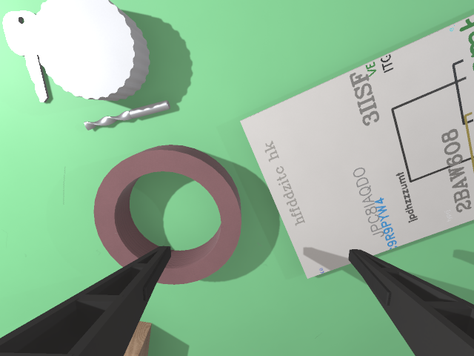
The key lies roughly 0.20 m from the fingertips.
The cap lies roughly 0.15 m from the fingertips.
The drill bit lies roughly 0.13 m from the fingertips.
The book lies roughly 0.11 m from the fingertips.
